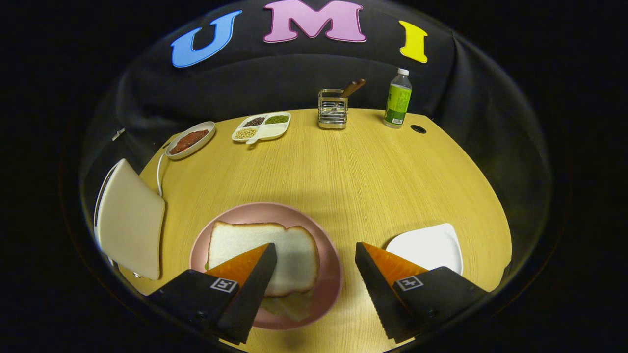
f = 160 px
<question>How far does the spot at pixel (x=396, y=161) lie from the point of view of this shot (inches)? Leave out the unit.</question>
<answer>12.1</answer>
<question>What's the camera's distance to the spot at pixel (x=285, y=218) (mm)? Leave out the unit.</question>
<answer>210</answer>
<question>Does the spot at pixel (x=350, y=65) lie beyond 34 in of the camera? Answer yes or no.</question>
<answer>no</answer>
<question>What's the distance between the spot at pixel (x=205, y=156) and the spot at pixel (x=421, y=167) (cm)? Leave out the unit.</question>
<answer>53.8</answer>
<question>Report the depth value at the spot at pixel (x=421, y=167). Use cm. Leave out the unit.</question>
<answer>29.2</answer>
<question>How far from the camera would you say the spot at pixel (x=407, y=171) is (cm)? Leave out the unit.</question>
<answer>28.6</answer>
